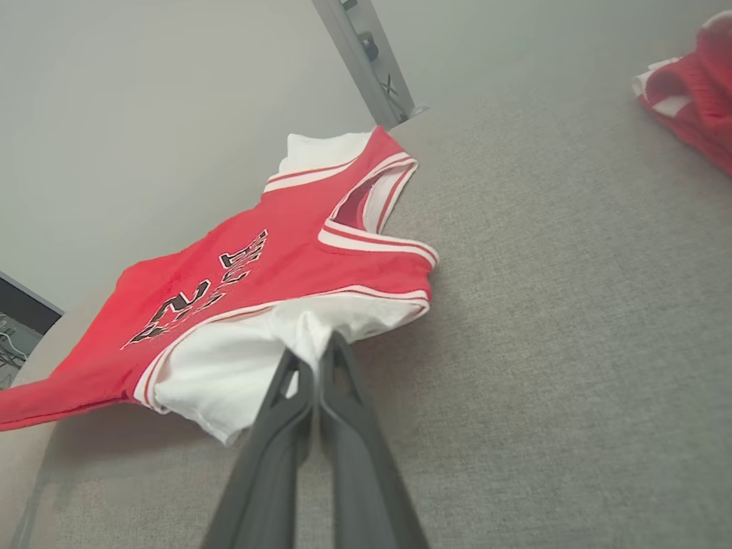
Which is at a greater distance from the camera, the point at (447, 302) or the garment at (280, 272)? the garment at (280, 272)
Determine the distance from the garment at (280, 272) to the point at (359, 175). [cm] 11.9 cm
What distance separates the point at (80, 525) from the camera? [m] 0.266 m
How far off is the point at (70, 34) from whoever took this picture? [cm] 59.1 cm
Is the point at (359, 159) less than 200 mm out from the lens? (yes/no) no
